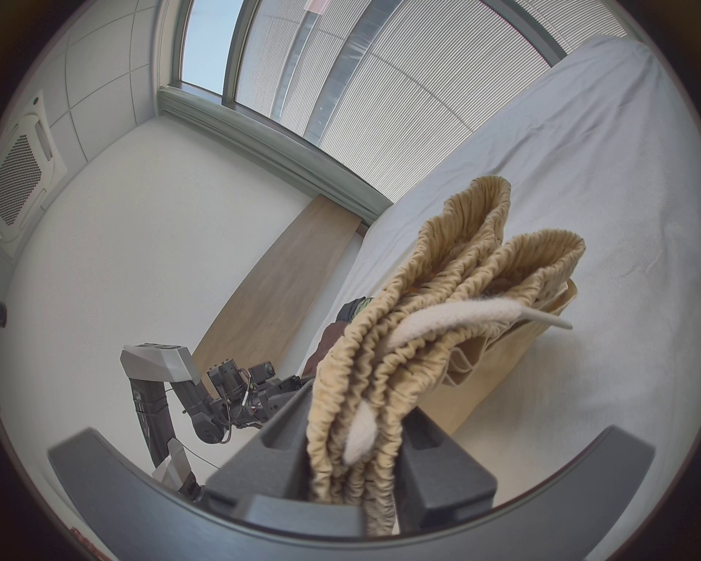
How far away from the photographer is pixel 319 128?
106.9cm

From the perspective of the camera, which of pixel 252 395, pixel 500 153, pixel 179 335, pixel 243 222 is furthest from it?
pixel 243 222

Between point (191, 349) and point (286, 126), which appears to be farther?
point (286, 126)

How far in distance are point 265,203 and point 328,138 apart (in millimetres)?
633

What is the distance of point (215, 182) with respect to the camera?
1092 mm

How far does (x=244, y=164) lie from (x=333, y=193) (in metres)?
0.787

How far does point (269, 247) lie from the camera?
1.124m

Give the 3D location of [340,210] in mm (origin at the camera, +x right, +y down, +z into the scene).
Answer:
(-68, -533, 1389)

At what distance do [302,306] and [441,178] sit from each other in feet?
3.066

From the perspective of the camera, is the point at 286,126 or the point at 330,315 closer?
the point at 330,315

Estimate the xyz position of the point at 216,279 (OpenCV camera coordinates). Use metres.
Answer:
(-0.738, -0.010, 0.921)

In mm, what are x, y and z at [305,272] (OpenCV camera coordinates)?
(-264, -49, 1100)

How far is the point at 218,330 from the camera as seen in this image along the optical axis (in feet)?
2.636

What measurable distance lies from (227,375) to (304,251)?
94.9 cm

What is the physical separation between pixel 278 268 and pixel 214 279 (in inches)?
14.56

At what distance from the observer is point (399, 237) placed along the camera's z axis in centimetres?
73.7

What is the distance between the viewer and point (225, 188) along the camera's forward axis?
1.117 meters

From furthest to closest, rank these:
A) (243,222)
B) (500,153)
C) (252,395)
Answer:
(243,222), (500,153), (252,395)

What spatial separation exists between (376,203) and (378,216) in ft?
0.335

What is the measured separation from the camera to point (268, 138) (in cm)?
105.8

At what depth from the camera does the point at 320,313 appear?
1074 mm

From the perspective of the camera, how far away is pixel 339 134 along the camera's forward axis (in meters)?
1.060

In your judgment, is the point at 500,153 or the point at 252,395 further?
the point at 500,153
